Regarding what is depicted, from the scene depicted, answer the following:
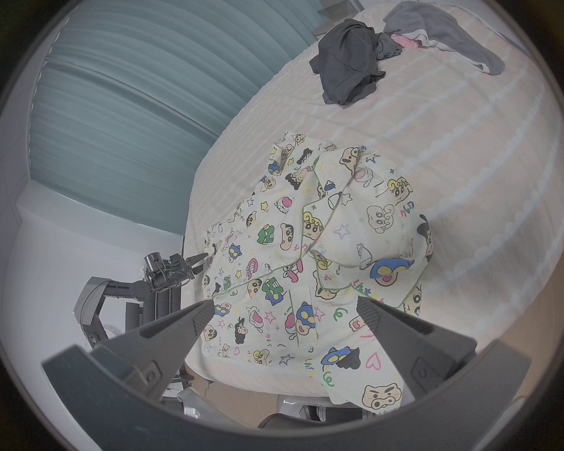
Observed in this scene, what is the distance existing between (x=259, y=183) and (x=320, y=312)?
0.32 m

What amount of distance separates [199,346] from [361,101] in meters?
0.85

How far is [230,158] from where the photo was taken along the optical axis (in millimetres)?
681

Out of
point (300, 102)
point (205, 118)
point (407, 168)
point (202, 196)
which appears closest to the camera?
point (407, 168)

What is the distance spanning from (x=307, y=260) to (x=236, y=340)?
26.1 cm

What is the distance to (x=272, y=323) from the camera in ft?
0.81

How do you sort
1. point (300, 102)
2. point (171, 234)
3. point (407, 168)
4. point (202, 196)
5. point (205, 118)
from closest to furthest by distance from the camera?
point (407, 168), point (300, 102), point (202, 196), point (205, 118), point (171, 234)

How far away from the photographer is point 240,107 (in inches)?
44.30

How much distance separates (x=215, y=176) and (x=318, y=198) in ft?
2.20

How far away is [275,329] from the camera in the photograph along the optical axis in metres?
0.24

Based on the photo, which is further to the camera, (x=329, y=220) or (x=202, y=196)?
(x=202, y=196)

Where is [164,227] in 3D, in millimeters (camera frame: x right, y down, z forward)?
(-1771, 26, 1938)

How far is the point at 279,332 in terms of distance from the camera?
0.23 metres

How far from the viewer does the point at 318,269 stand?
8.63 inches

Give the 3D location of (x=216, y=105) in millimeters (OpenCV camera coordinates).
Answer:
(-567, -1045, 1048)

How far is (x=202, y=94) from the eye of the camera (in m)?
0.93

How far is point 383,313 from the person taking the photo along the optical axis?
0.199 ft

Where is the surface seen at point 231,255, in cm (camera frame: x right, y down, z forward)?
(-13.7, 8.1, 39.6)

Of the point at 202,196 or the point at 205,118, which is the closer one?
the point at 202,196

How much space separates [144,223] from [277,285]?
245.3cm

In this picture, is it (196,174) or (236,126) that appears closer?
(236,126)

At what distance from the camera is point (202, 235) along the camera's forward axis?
62.2 cm

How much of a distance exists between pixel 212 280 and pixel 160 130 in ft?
4.91
